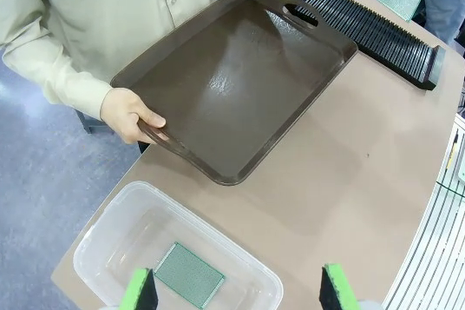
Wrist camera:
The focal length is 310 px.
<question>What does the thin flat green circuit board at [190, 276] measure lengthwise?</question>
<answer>Roughly 11.7 cm at its longest.</answer>
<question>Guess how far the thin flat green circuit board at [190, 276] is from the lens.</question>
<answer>56.7 cm.</answer>
